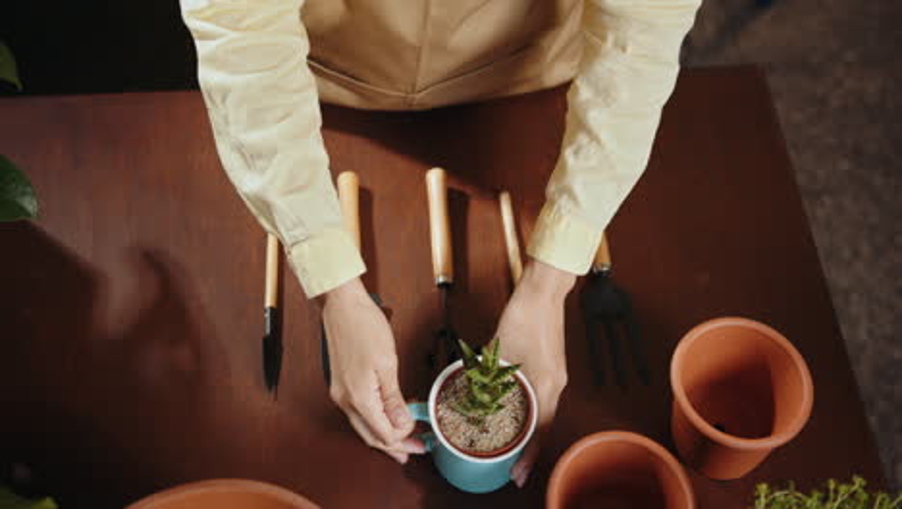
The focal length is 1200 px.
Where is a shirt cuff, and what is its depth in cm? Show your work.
Position in the image: (326, 261)
Edges: (295, 272), (357, 249)
Size in the image = sqrt((357 - 295)^2 + (272 - 249)^2) = 66 px
Real size ≈ 6.5 cm
Depth = focal length * real size / size in the image = 1200 * 6.5 / 66 = 118.2 cm
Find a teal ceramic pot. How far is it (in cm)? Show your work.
Position in the image: (463, 461)
Edges: (411, 403), (509, 479)
Size in the image = sqrt((509 - 411)^2 + (479 - 403)^2) = 124 px
Real size ≈ 11.3 cm
Depth = focal length * real size / size in the image = 1200 * 11.3 / 124 = 109.4 cm
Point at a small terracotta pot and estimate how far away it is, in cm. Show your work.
Position in the image: (737, 396)
Edges: (712, 477), (758, 322)
Size in the image = sqrt((758 - 712)^2 + (477 - 322)^2) = 162 px
Real size ≈ 14.9 cm
Depth = focal length * real size / size in the image = 1200 * 14.9 / 162 = 110.4 cm
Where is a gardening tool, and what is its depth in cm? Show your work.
Position in the image: (355, 232)
Edges: (328, 384), (353, 172)
Size in the image = sqrt((353 - 328)^2 + (384 - 172)^2) = 213 px
Real size ≈ 22.7 cm
Depth = focal length * real size / size in the image = 1200 * 22.7 / 213 = 127.9 cm
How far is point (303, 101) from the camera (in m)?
1.183
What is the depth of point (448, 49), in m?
1.346
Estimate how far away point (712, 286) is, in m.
1.271
